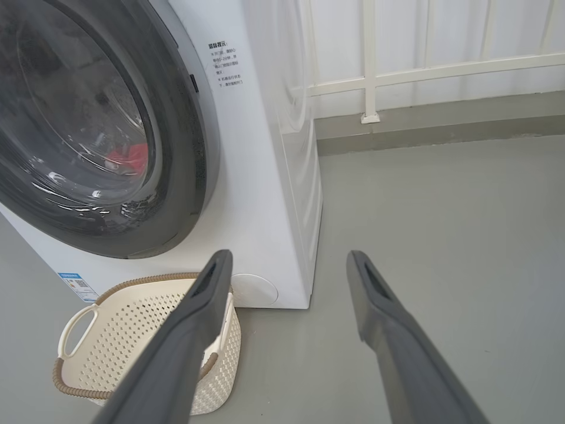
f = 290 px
Say whether the white railing @ (432, 65) sits closer to the lens than the spot at (76, 284) does. Format: JSON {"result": false}
does the spot at (255, 19) sit further than 25 cm away from the lens
Format: JSON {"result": true}
Is the spot at (174, 60) farther from the camera than the spot at (510, 284), or is it the other way around? Format: JSON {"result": "spot at (510, 284)"}
What is the distance between the camera and the spot at (19, 79)? Give it in cm. Roughly is fine. Format: JSON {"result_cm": 44}
